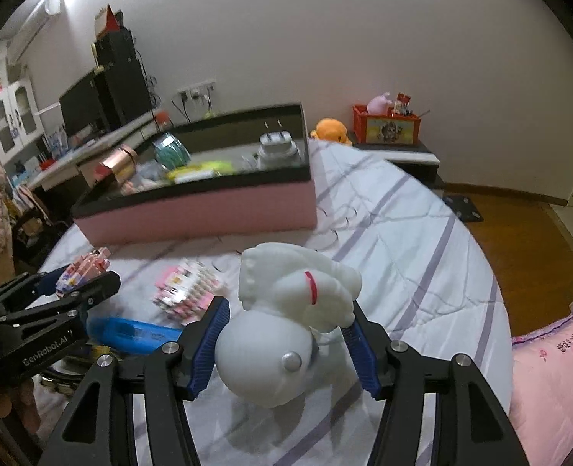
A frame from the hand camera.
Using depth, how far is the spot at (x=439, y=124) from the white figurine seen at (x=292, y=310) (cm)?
about 152.0cm
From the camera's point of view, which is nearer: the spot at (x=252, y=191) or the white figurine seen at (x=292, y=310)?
the white figurine seen at (x=292, y=310)
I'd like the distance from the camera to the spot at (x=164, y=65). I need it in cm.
about 95.9cm
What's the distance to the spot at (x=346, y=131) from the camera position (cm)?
about 98.3cm
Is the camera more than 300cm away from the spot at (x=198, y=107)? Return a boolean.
false
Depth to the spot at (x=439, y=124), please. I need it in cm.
about 109.1cm
